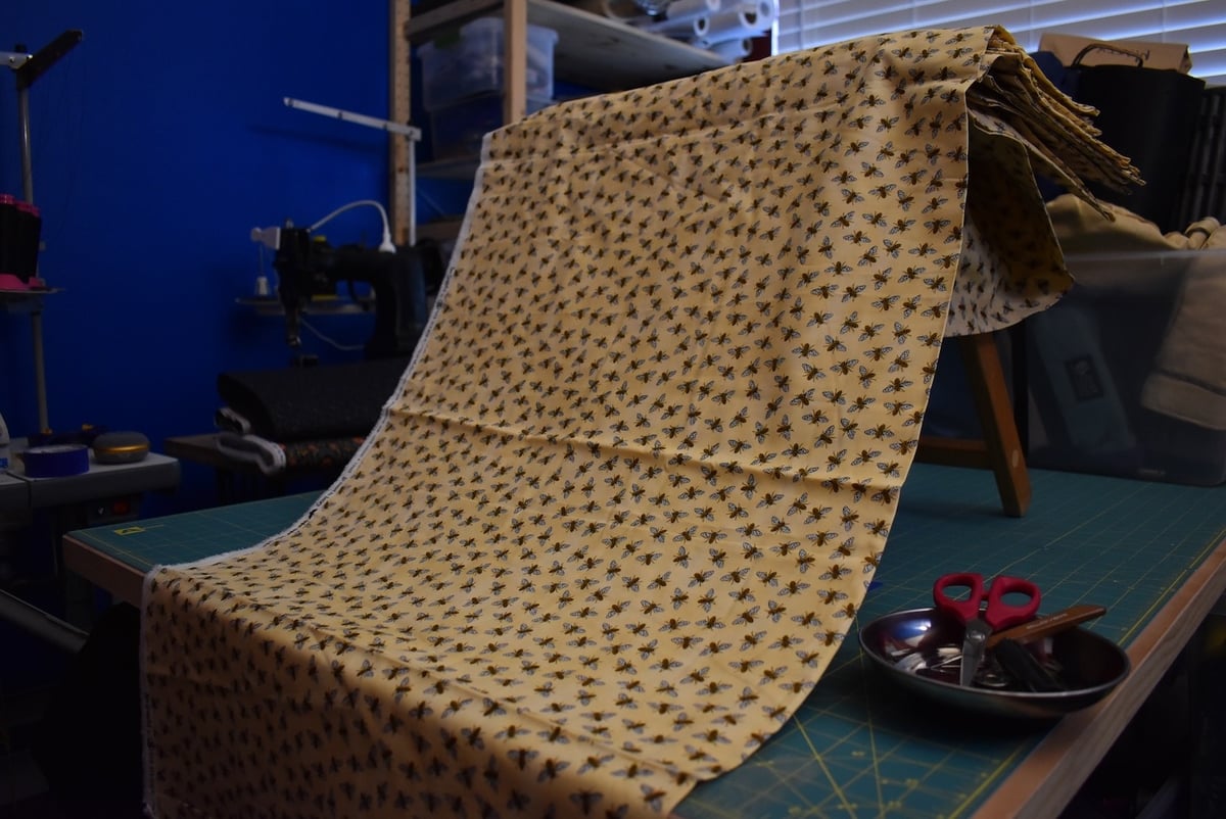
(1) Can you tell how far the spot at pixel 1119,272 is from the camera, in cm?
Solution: 119.7cm
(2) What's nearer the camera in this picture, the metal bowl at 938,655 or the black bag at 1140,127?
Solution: the metal bowl
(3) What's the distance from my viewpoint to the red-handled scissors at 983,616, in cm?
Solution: 75.4cm
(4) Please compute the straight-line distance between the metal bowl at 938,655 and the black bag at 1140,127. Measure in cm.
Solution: 85.8cm
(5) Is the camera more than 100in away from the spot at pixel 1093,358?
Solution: no
